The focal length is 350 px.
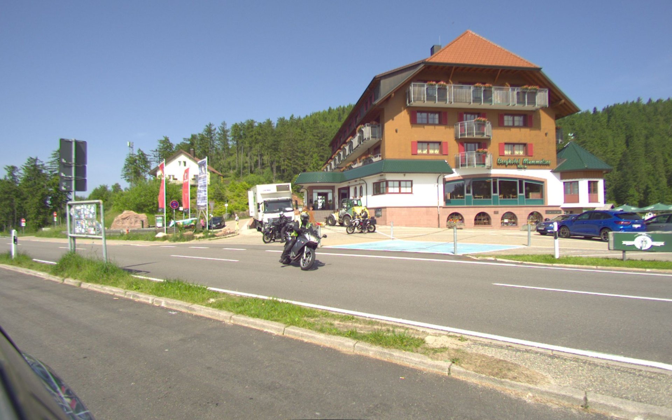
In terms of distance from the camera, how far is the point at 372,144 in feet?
120

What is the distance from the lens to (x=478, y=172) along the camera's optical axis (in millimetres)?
34582

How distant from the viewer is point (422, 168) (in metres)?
31.8

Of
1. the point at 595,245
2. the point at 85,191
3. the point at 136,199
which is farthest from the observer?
the point at 136,199

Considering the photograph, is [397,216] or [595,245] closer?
[595,245]

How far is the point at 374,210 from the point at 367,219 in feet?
32.5

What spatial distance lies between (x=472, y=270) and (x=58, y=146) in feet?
35.2

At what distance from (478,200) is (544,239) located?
15718 mm

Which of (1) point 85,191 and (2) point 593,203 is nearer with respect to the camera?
(1) point 85,191

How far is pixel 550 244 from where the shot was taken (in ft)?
54.8

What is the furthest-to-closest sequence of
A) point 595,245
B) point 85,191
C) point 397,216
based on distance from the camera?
1. point 397,216
2. point 595,245
3. point 85,191

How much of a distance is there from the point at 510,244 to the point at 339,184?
24925 millimetres

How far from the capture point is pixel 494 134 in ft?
115

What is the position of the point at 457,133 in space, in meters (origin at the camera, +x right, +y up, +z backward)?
(12.35, 7.10, -33.91)

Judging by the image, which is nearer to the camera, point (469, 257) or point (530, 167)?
point (469, 257)

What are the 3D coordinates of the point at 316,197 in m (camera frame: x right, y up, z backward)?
(-1.67, 1.30, -42.60)

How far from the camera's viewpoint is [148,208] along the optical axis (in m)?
49.0

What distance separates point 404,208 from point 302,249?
2353 cm

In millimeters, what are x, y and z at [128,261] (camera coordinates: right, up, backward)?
(-7283, -1848, -12589)

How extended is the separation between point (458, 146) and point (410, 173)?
6596 mm

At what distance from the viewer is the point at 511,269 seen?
9156mm

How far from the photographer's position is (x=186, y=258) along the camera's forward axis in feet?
43.7

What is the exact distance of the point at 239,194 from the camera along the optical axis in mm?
69837
